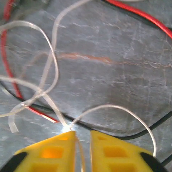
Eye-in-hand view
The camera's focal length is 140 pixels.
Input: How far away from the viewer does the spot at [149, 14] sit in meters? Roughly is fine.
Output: 0.12 m
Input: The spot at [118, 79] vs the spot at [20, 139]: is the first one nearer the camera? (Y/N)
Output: Y
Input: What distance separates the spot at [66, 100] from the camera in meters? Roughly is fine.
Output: 0.15 m
